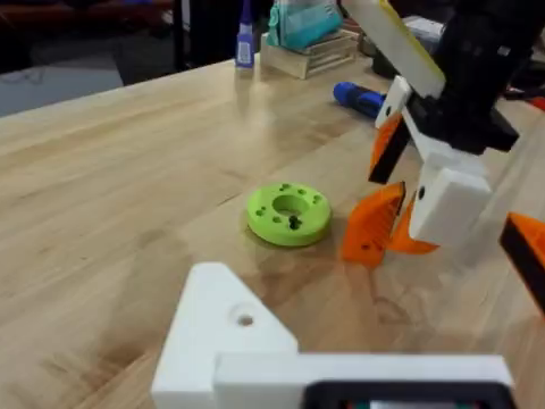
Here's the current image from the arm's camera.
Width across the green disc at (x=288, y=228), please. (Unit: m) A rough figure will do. 0.08 m.
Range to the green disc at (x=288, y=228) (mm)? 400 mm.
